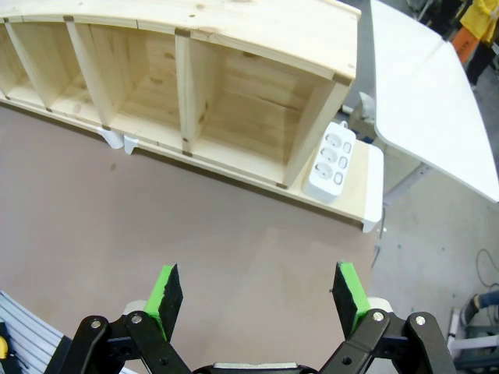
(1) From this vantage point, how far off is the power strip near (332,160)? Roughly is fine.
Solution: Approx. 54 centimetres.
(2) How far are the power strip near (332,160) and the white side table near (421,101) from each other? Roughly is fine.
Solution: Approx. 63 centimetres.
(3) Tell me the distance between the camera and the white side table near (421,101). Roughly is fine.
Solution: Approx. 87 centimetres.
(4) Is the power strip near (332,160) more than 20 centimetres wide, edge to edge? True or false?
Solution: False.
